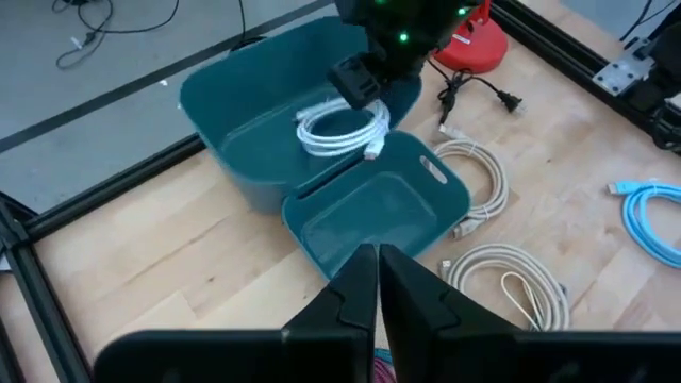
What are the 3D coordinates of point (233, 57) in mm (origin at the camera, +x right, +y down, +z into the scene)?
(-139, -174, 434)

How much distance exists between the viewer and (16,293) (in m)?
0.402

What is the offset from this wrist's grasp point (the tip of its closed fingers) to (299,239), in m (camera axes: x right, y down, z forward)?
(-0.059, 0.031, 0.274)

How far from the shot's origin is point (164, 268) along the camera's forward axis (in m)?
0.434

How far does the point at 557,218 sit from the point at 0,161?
80.45 inches

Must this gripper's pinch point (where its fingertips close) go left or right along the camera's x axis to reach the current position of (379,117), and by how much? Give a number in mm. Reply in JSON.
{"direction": "right", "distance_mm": 35}

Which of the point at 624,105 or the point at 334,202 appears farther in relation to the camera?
the point at 624,105

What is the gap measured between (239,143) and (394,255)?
0.462m

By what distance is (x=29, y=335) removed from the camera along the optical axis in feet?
1.257

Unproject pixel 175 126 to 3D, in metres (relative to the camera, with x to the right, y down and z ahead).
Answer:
(-0.782, -0.320, 1.593)

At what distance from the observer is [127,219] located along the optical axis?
1.503ft

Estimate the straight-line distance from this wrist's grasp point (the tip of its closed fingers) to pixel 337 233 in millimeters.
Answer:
356

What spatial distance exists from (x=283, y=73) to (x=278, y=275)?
28.6cm

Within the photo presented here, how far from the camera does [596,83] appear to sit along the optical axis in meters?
0.619

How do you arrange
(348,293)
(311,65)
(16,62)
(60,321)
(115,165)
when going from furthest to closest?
(16,62), (115,165), (311,65), (60,321), (348,293)

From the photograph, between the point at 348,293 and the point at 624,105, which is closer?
the point at 348,293

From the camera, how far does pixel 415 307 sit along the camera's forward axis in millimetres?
68

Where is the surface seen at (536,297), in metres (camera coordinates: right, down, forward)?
(0.242, 0.128, 0.428)

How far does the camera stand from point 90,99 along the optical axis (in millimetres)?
1637

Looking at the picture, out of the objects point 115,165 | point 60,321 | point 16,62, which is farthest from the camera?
point 16,62

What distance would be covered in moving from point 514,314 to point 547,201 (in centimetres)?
18.7

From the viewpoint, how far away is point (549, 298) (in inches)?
16.38

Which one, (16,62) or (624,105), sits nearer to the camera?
(624,105)

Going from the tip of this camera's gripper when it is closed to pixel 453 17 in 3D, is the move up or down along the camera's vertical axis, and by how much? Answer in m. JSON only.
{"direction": "up", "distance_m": 0.179}

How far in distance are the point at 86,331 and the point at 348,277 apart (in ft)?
1.503

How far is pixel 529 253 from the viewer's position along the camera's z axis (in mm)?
471

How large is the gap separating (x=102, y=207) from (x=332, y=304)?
0.513m
